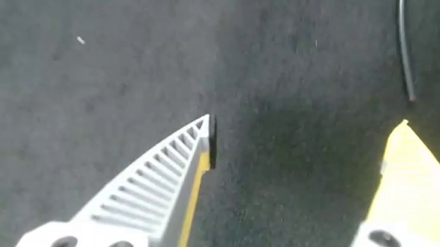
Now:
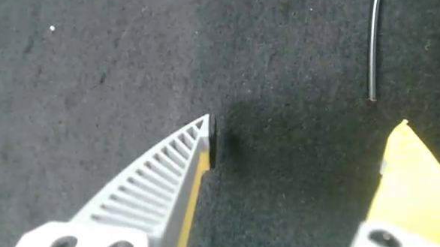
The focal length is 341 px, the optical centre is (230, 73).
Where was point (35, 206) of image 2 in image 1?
[46, 203]
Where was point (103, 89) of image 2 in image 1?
[123, 98]
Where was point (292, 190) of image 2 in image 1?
[288, 199]
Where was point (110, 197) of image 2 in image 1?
on the gripper
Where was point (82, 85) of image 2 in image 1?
[104, 93]
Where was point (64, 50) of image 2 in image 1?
[90, 60]
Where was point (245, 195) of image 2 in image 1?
[246, 202]
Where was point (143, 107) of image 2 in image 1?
[158, 116]
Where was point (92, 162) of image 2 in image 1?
[106, 164]
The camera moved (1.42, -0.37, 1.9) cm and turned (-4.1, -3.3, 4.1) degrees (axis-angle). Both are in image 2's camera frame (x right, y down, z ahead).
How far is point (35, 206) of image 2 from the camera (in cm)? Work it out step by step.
Match in image 1: (46, 203)
Lens distortion: small
Corrected for the turn = (46, 203) rotated by (4.1, 3.3, -4.1) degrees = (83, 184)
Parallax in x = 83 - 35 = 48 px
Pixels from centre = 83 - 230 = -147 px
Depth = (focal length * move right - pixels from centre * move ahead) / parallax = (341 * 1.42 - (-147) * 1.9) / 48 = (484.22 - (-279.3)) / 48 = 763.52 / 48 = 15.9 cm
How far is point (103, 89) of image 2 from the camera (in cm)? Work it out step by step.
Match in image 1: (123, 98)
Lens distortion: small
Corrected for the turn = (123, 98) rotated by (4.1, 3.3, -4.1) degrees = (146, 80)
Parallax in x = 146 - 103 = 43 px
Pixels from centre = 146 - 230 = -84 px
Depth = (focal length * move right - pixels from centre * move ahead) / parallax = (341 * 1.42 - (-84) * 1.9) / 43 = (484.22 - (-159.6)) / 43 = 643.82 / 43 = 15.0 cm
